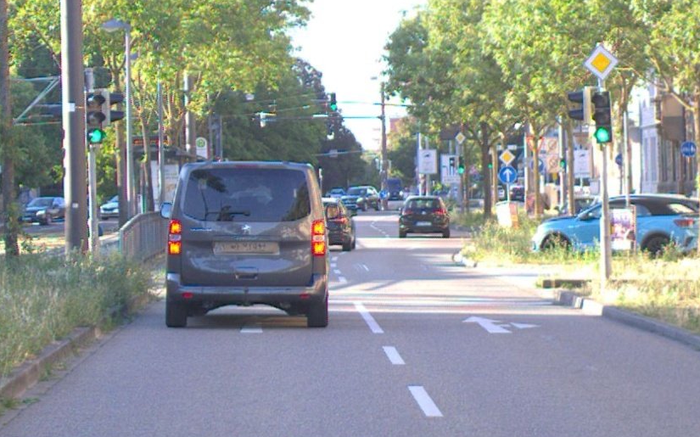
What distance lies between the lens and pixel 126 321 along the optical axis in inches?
1200

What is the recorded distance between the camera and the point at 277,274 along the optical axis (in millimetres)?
31874

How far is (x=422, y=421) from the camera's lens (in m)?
19.5

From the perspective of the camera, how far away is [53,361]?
23.6 meters

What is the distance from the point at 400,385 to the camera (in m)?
22.7

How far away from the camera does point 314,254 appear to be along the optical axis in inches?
1257

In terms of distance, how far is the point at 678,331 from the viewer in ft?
103
